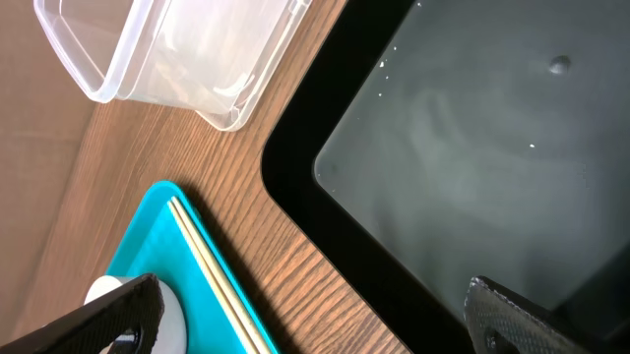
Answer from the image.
Looking at the gripper, is the teal tray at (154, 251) off to its left or its right? Answer: left
Along the line the hand is pointing, how far ahead of the fingertips does the teal tray lie? Answer: ~19.8 cm
